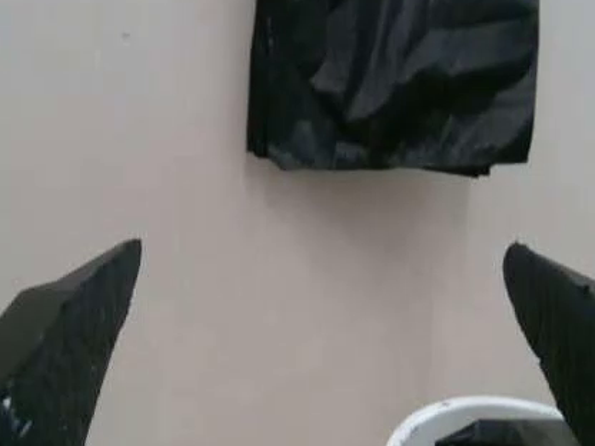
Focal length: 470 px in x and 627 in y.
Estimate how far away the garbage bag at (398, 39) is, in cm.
48.7
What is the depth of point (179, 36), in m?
0.518
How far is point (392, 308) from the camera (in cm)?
65.4
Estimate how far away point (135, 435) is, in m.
0.604
